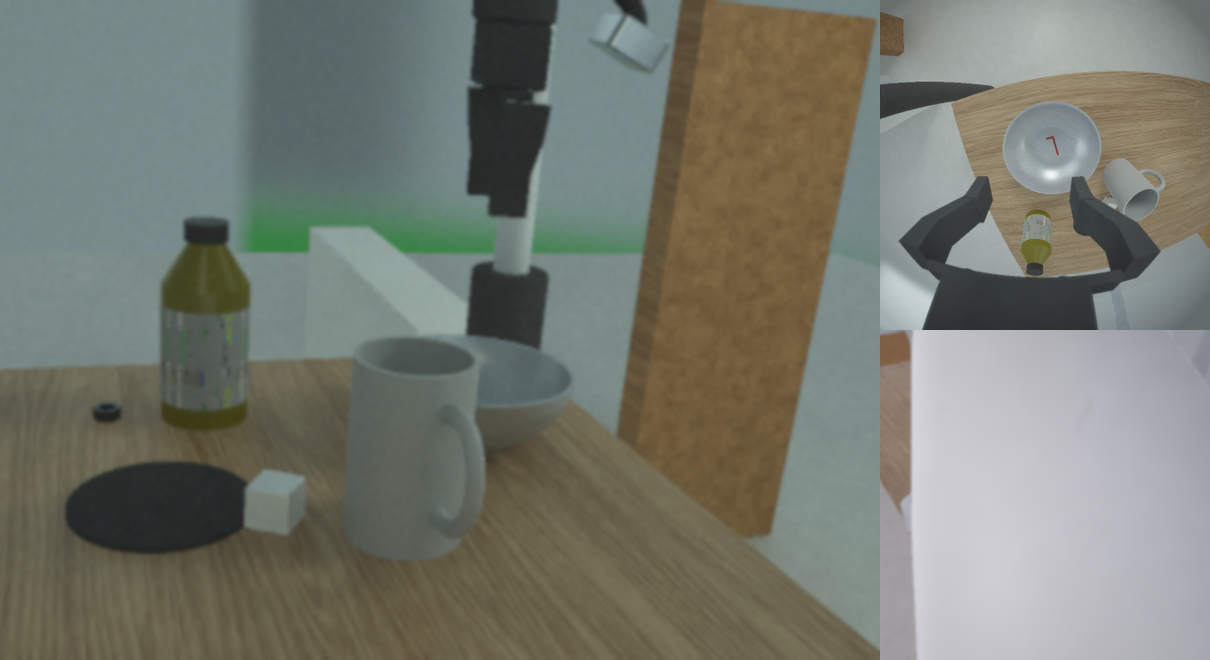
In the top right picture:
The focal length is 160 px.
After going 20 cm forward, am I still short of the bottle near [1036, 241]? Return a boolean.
false

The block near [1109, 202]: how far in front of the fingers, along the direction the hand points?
13.7 cm

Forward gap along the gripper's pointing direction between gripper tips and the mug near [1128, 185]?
7.5 cm

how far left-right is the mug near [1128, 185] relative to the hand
right by 14.2 cm

